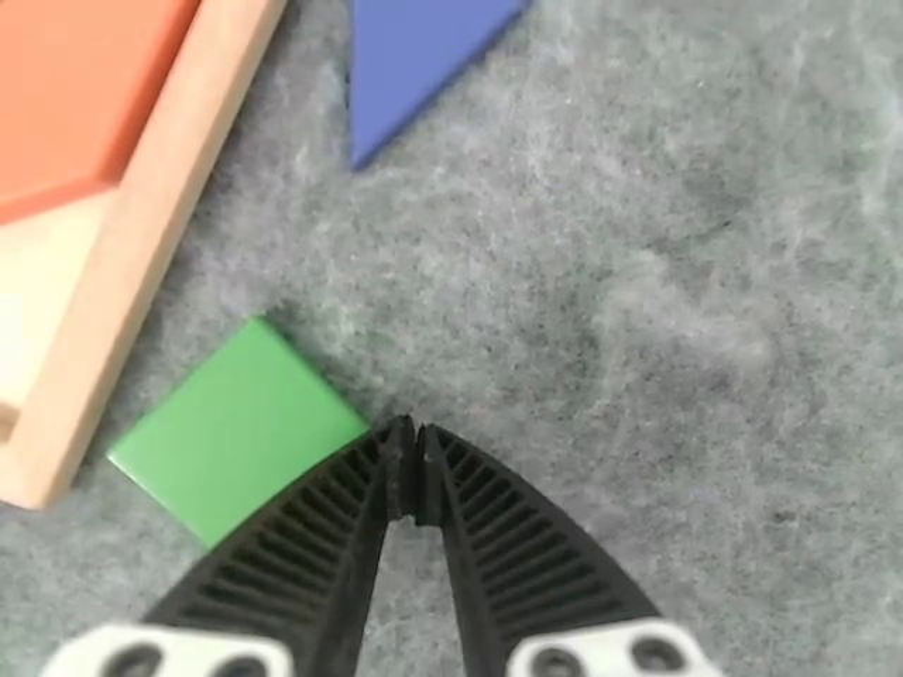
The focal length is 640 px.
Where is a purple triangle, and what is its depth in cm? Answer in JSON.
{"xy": [416, 50], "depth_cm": 11.6}
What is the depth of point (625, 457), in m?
0.132
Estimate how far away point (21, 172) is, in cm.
10.8
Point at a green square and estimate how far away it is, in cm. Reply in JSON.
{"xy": [233, 446], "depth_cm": 11.2}
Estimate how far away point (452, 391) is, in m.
0.127
